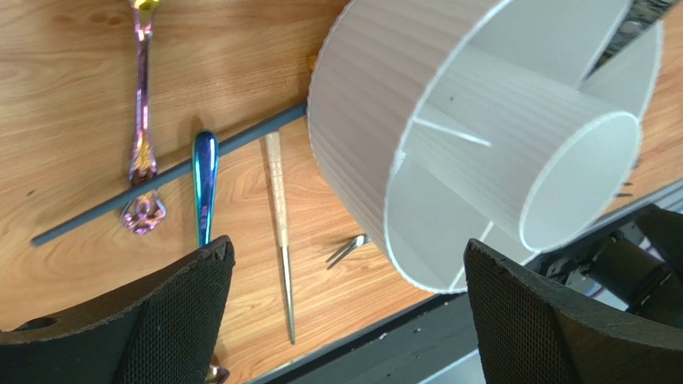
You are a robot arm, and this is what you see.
How distant is the spot at [572, 373] from the spot at [616, 8] in mm?
=> 156 millimetres
How distant is the spot at [24, 232] from the spot at [236, 365] in mm?
=> 175 millimetres
How distant is the spot at [127, 80] from the spot at [407, 210] in mm?
=> 146 millimetres
Of the spot at [236, 365] and the spot at [407, 210], which one is farther from the camera?
=> the spot at [236, 365]
the camera and the spot at [572, 373] less than 100 millimetres apart?
=> yes
What is the depth value of the spot at [110, 383] in mm?
=> 74 millimetres
does the camera sit more than 100 millimetres from the spot at [127, 80]
=> yes
